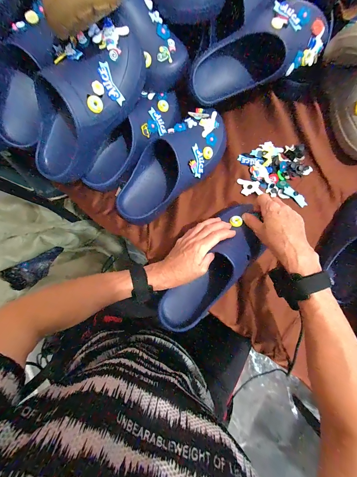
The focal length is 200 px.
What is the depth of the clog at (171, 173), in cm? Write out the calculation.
Edge pixels: (117, 210), (223, 123)
True size: about 29.1 cm
Size in the image = sqrt((223 - 117)^2 + (210 - 123)^2) = 137 px
Depth = focal length * true size / size in the image = 200 * 29.1 / 137 = 42.5 cm
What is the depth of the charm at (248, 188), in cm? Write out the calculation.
Edge pixels: (237, 180), (263, 192)
True size: about 6.6 cm
Size in the image = sqrt((263 - 237)^2 + (192 - 180)^2) = 29 px
Depth = focal length * true size / size in the image = 200 * 6.6 / 29 = 45.5 cm
